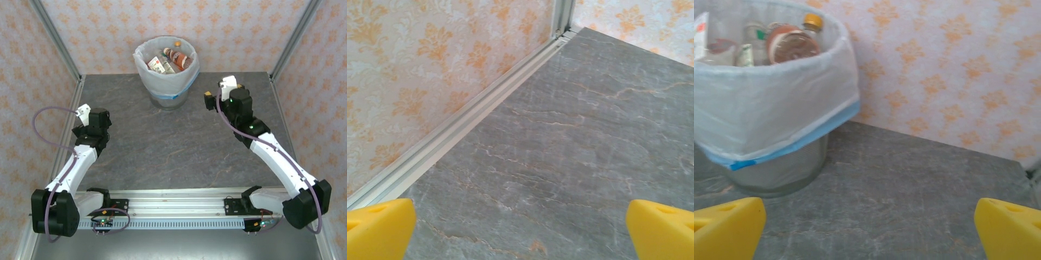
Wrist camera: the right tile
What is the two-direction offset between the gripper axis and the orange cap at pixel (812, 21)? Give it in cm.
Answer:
9.6 centimetres left and 7.9 centimetres up
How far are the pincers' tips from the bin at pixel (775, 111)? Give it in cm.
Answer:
19.2 centimetres
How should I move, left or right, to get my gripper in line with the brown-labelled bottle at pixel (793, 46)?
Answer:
left
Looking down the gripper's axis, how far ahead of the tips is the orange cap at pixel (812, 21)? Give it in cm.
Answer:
32.6 centimetres
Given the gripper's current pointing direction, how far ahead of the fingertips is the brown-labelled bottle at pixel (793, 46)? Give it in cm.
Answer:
18.8 centimetres
